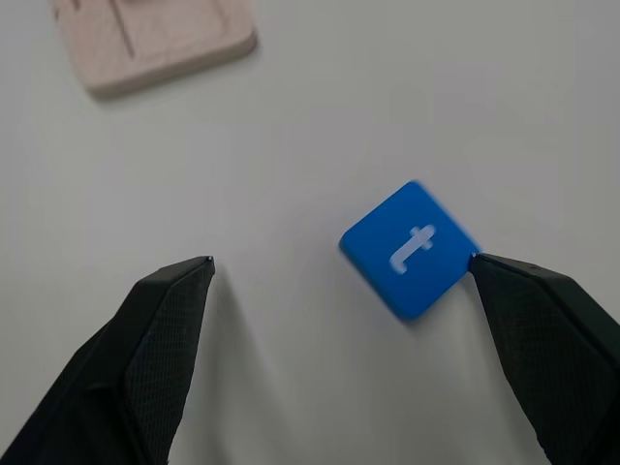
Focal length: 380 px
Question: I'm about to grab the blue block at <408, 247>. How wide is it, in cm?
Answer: 3.0 cm.

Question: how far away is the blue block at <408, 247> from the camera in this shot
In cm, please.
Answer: 10.6 cm.

